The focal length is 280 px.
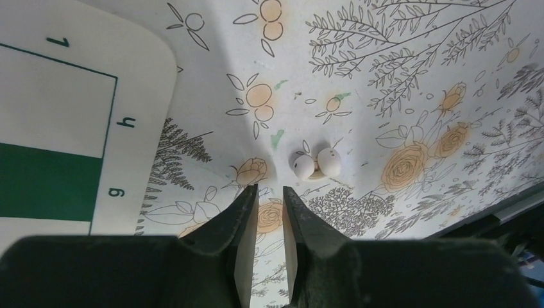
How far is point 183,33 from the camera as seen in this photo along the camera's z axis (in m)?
0.107

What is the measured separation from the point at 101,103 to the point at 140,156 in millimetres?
28

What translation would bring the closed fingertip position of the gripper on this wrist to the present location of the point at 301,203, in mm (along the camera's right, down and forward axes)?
(14, 0, -34)

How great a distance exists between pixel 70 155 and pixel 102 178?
16 millimetres

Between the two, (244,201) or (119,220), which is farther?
(119,220)

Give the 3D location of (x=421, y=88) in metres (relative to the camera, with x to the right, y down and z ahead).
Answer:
(0.089, -0.041, 0.165)

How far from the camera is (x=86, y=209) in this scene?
13.0 centimetres

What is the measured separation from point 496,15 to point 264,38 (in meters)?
0.139

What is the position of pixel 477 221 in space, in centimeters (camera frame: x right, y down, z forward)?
(22.2, 7.0, 29.6)

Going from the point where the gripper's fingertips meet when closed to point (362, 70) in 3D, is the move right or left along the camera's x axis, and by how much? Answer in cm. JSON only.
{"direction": "right", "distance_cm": 4.9}

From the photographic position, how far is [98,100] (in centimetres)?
10.8

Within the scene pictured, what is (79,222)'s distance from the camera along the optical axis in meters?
0.132

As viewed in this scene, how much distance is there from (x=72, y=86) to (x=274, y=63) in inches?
3.20

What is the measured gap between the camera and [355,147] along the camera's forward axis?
0.172 m

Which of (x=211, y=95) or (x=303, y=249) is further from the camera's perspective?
(x=211, y=95)

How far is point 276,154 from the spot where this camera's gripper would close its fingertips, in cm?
2.1

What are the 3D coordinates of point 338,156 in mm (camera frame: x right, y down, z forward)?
(38, 0, 159)

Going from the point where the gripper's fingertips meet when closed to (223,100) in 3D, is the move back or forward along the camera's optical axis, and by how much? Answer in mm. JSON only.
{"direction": "back", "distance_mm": 23}

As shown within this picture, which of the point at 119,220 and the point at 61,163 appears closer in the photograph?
the point at 61,163

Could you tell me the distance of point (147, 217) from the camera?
14.6 centimetres

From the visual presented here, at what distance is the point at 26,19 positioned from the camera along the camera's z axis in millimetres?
89

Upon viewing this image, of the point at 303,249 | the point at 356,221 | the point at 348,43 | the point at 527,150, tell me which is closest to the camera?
the point at 303,249

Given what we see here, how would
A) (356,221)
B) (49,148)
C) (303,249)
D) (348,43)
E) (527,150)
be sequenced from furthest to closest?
(527,150), (356,221), (348,43), (49,148), (303,249)

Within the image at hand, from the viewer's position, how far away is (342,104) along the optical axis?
0.151 m

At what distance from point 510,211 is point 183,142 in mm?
362

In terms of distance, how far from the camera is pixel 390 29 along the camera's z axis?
137 mm

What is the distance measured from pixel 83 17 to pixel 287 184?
12.3 centimetres
